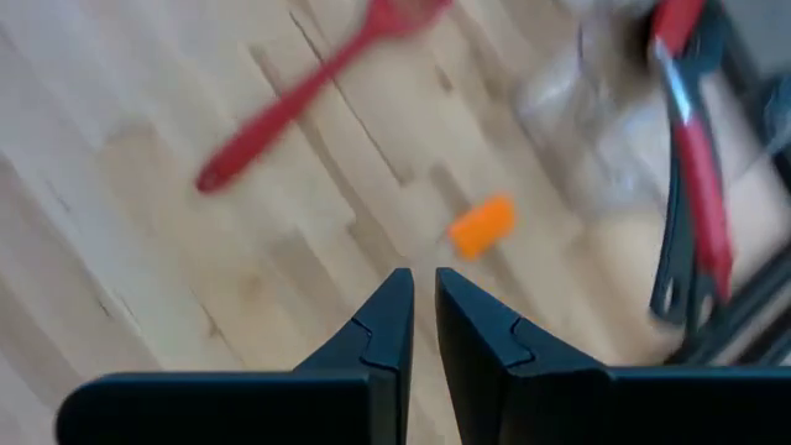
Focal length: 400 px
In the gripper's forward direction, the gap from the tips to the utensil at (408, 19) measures 26.6cm.
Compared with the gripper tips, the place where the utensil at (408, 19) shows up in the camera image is higher.
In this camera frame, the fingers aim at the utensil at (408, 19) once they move up.
